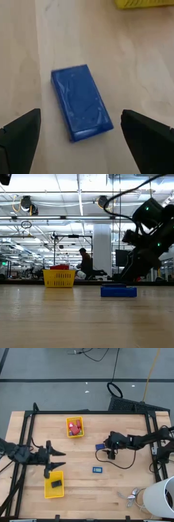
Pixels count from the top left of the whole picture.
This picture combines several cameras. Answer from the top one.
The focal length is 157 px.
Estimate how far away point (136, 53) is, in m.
0.18
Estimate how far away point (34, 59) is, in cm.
16.0
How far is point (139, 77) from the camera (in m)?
0.17
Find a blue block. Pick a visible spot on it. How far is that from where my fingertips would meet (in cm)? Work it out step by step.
Where the fingertips would meet: pixel (80, 114), depth ~ 10.9 cm
Blue block: pixel (81, 101), depth ~ 12.9 cm
Forward = object depth - fingertip depth = 12.9 - 10.9 = 2.0 cm
Right of the fingertips ~ 0.3 cm
Down from the fingertips ~ -0.7 cm
Distance = sqrt(forward**2 + right**2 + down**2) = sqrt(2.0**2 + 0.3**2 + (-0.7)**2) = 2.1 cm
